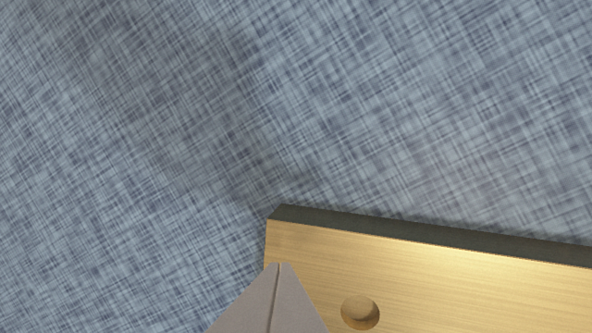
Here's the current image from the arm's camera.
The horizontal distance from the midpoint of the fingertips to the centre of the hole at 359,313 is 5.0 centimeters.
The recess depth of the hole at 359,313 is 0.7 centimeters.
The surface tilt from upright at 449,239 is 0°.
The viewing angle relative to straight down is 14°.
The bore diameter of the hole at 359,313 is 2.1 centimeters.
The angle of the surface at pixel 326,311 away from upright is 90°.
